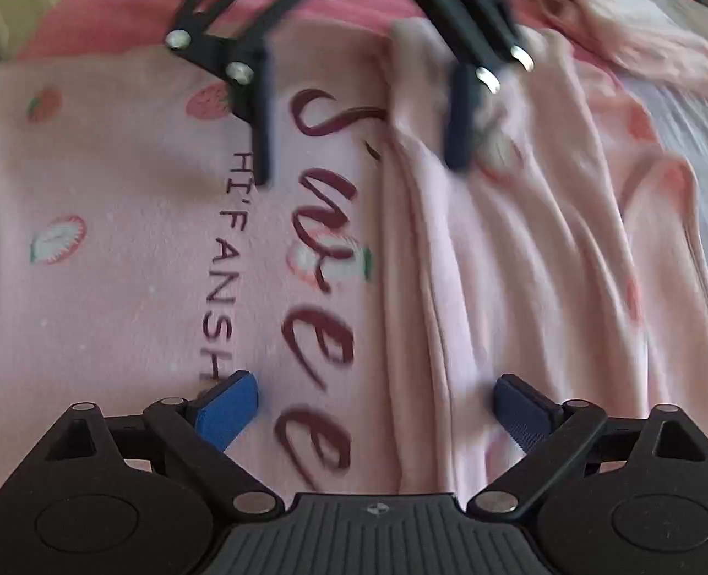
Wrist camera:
| nearer item, the brighter pink cover at x=137, y=4 vs the point at x=307, y=327 | The point at x=307, y=327. |
| distance from camera to the shirt at x=93, y=290 | 16.4 cm. |
| farther object (the point at x=107, y=155 | the point at x=139, y=334) | The point at x=107, y=155. |
| the point at x=249, y=393 depth from viewpoint | 12.7 cm. |
